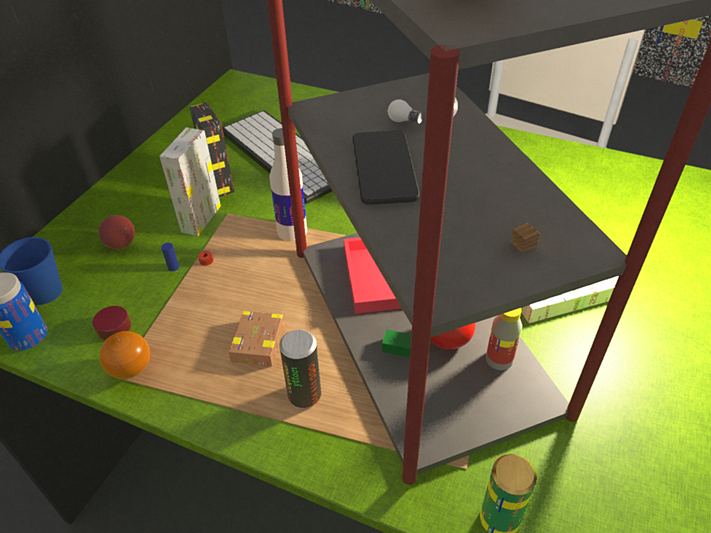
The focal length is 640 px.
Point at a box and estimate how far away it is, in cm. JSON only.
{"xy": [256, 338], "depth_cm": 105.2}
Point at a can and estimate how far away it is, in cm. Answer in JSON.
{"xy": [507, 494], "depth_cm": 75.4}
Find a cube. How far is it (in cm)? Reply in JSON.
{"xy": [524, 237], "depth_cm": 73.8}
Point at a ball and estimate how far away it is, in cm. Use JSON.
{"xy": [116, 232], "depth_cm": 121.1}
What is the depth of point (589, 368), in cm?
86.9
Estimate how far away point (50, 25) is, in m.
1.188
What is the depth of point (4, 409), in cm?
134.5
